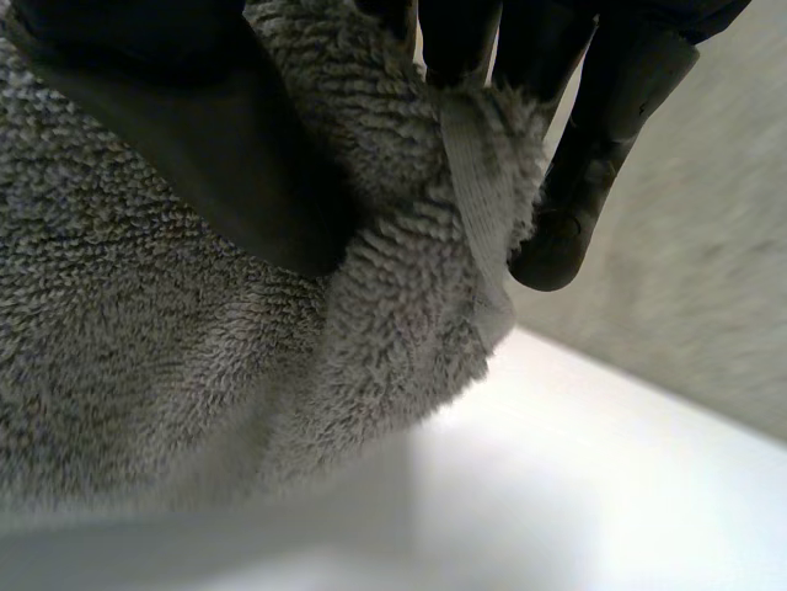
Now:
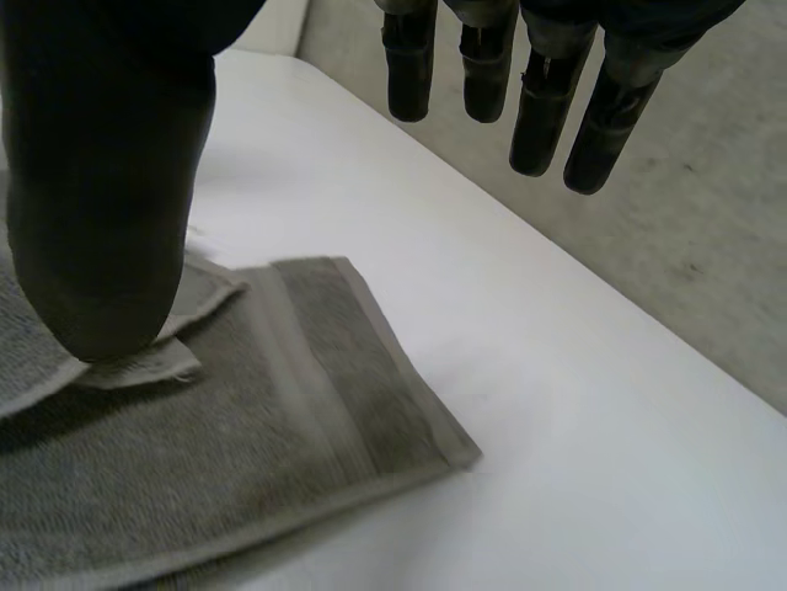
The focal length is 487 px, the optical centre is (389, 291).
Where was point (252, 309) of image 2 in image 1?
out of view
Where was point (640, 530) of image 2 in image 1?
out of view
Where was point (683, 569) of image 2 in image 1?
out of view
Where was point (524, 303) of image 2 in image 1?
[633, 471]
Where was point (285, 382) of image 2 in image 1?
out of view
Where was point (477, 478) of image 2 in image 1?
out of view
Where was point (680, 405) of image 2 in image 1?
out of view
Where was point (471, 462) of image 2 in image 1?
out of view
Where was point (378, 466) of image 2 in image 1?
out of view
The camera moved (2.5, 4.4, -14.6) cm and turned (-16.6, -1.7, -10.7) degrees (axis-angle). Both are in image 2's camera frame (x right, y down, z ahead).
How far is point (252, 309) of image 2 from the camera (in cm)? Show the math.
In image 1: out of view, so can't triangulate
Depth ≈ 32.6 cm
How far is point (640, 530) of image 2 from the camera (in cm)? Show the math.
In image 1: out of view, so can't triangulate
Depth ≈ 32.9 cm
